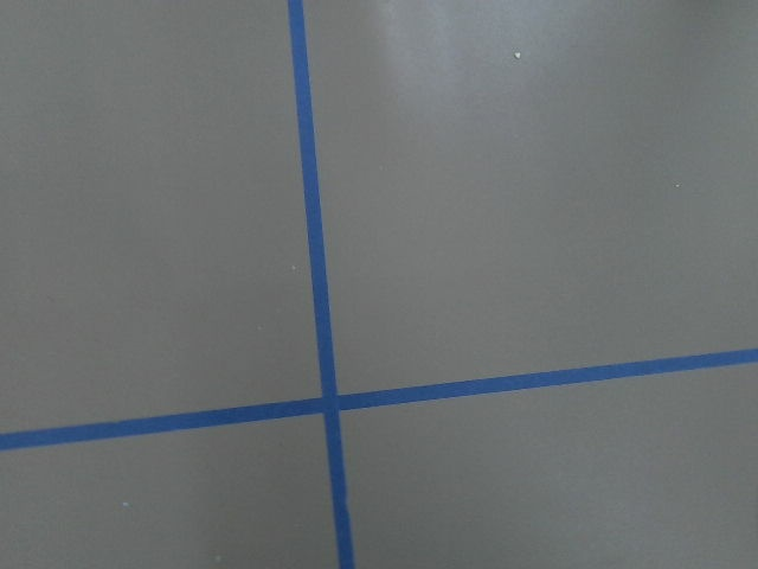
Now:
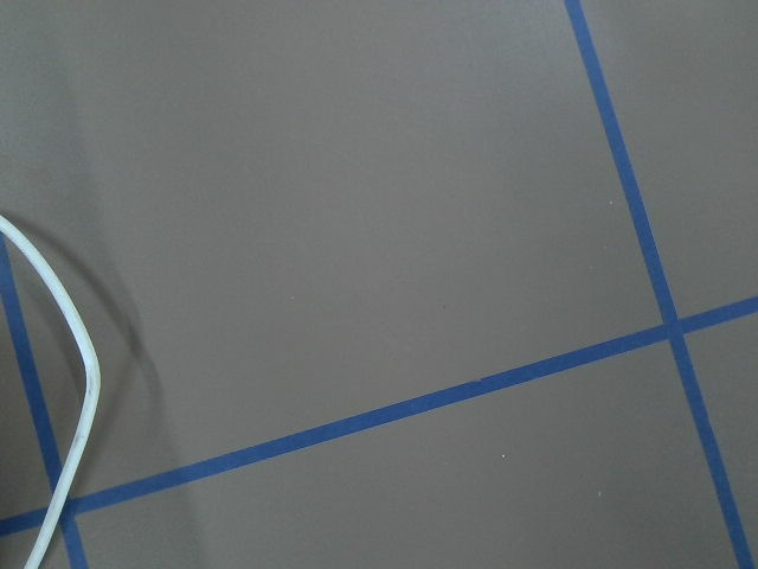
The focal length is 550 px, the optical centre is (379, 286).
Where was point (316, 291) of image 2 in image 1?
out of view
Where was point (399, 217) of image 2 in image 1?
[68, 240]
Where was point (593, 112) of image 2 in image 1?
[296, 175]
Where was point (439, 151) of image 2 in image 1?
[127, 181]
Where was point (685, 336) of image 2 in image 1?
[340, 412]
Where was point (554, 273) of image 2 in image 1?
[220, 327]
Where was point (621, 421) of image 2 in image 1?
[256, 487]
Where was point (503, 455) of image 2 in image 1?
[125, 503]
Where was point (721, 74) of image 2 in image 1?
[433, 164]
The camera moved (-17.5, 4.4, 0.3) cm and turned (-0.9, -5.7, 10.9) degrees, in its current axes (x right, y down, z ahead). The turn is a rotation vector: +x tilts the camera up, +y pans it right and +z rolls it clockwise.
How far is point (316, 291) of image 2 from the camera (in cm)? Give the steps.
Match in image 1: out of view, so can't triangulate
Depth ≈ 35.3 cm
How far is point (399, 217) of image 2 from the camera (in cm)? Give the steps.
Match in image 1: (68, 240)
Lens distortion: small
Corrected for the turn = (68, 240) rotated by (0.9, 5.7, -10.9) degrees = (132, 286)
Disparity in x = 132 - 399 = -267 px
Pixels from centre = 132 - 379 = -247 px
Depth = (focal length * move right - pixels from centre * move ahead) / disparity = (550 * (-17.5) - (-247) * 0.3) / (-267) = (-9625 - (-74.1)) / (-267) = -9550.9 / (-267) = 35.8 cm
